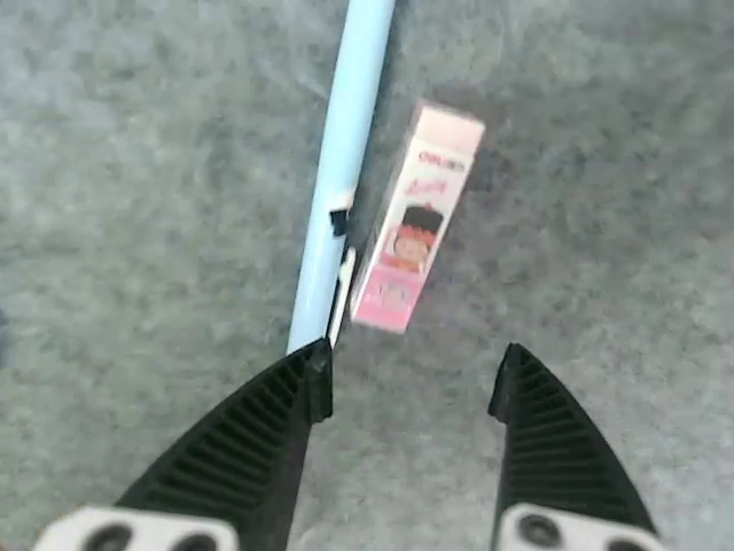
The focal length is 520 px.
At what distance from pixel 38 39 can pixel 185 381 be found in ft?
0.347

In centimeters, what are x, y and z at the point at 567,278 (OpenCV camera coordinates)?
(5.7, 0.1, 15.6)

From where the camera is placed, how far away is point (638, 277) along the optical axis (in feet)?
0.509

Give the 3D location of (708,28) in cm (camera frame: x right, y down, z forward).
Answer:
(8.2, -6.2, 12.8)

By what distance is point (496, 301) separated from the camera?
0.159m

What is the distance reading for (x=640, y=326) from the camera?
16.2 centimetres

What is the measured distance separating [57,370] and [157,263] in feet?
0.181

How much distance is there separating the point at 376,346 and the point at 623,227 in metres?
0.081

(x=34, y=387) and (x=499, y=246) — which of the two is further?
(x=34, y=387)

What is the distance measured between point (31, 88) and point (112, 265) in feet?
0.169

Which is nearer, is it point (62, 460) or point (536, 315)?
point (536, 315)

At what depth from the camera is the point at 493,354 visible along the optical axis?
0.549ft

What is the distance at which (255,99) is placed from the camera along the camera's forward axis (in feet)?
0.446

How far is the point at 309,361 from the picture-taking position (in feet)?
0.400

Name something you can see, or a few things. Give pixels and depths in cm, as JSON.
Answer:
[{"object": "light blue pen", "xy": [345, 172], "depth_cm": 13.3}, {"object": "small pink box", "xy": [413, 235], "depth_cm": 13.4}]

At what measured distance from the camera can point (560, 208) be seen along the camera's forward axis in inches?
5.79

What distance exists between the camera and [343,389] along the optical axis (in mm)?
173

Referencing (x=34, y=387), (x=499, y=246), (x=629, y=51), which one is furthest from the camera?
(x=34, y=387)
